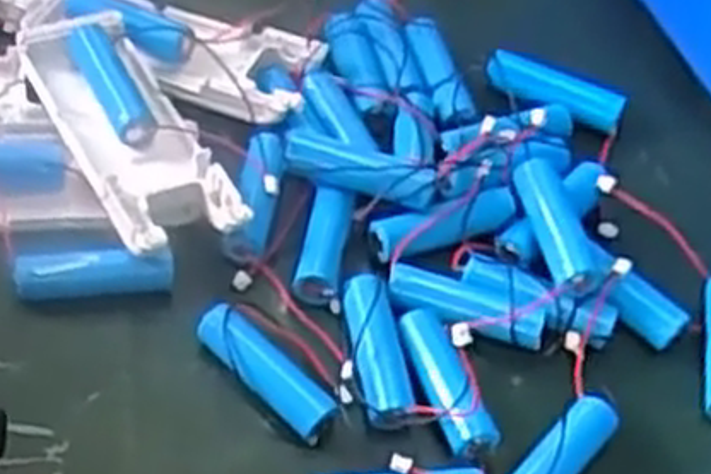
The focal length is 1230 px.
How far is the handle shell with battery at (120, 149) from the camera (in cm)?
41.2
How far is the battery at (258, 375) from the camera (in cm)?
37.0
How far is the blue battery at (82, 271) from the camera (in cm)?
38.3
